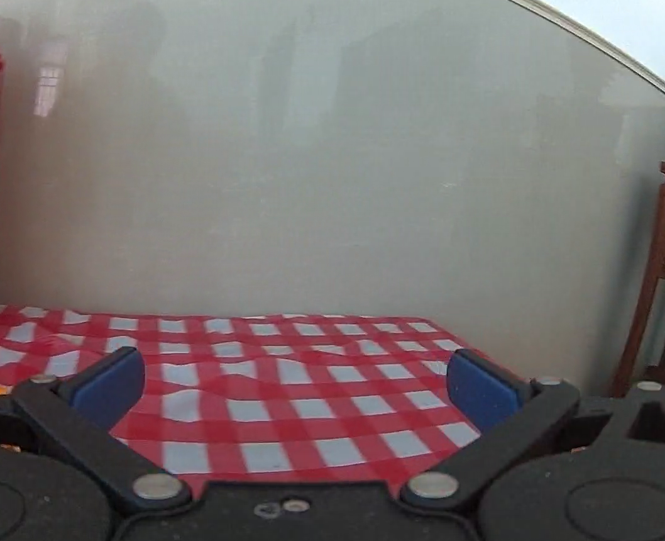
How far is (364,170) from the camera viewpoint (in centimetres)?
61.1

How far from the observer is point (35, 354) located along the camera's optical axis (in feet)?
1.178

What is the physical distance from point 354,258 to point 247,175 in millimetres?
184

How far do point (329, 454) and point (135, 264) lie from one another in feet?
1.113

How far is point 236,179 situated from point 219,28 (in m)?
0.188

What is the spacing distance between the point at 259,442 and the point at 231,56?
42.9 cm

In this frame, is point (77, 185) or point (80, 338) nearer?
point (80, 338)

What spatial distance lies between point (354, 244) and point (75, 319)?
0.368m

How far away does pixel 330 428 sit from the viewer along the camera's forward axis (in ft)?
1.171

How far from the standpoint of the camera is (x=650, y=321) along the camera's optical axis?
39.85 inches

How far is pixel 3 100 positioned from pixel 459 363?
0.546 metres

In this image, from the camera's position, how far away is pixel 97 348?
407 millimetres

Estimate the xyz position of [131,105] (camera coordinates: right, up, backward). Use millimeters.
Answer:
(-230, 188, -479)

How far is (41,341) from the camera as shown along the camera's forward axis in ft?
1.258

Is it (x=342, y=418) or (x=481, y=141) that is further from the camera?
(x=481, y=141)

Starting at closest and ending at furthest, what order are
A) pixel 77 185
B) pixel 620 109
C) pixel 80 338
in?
1. pixel 80 338
2. pixel 77 185
3. pixel 620 109

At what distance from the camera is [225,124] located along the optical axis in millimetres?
527

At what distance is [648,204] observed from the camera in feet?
2.992

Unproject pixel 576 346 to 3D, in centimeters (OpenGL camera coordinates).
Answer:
(52.1, -16.8, -89.5)

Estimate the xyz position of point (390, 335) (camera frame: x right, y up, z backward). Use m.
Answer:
(0.073, -0.082, -0.584)

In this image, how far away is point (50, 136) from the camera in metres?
0.449

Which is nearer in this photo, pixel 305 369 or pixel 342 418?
pixel 342 418

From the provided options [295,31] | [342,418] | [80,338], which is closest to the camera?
[342,418]
